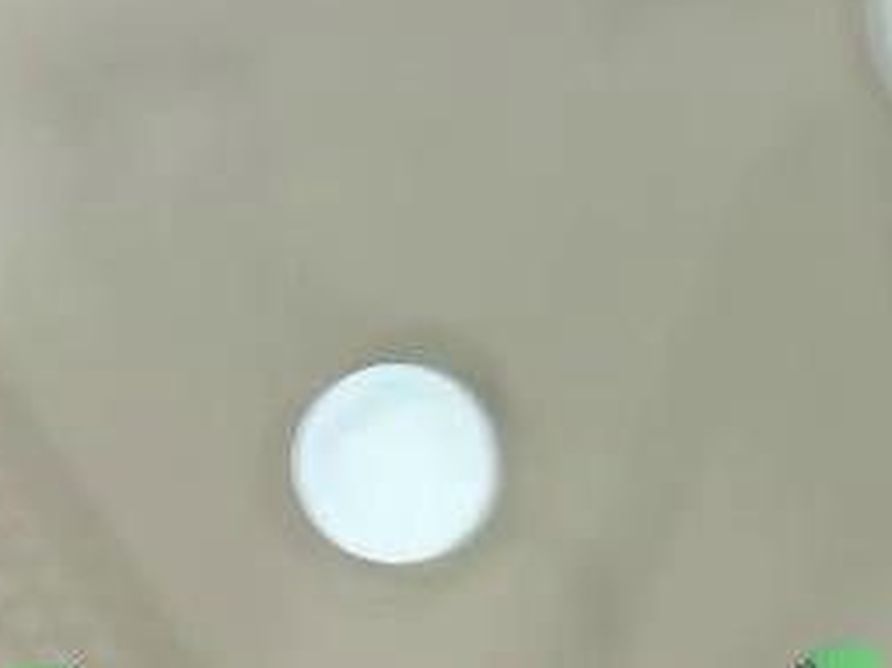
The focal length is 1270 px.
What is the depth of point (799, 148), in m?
0.378
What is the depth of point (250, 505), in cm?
34.6
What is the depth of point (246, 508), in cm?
34.6
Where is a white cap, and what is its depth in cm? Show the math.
Location: (393, 463)
Edge pixels: (292, 465), (501, 465)
Size in the image = 501 - 292 = 209 px
Real size: about 5.7 cm
Depth = focal length * real size / size in the image = 1270 * 5.7 / 209 = 34.6 cm
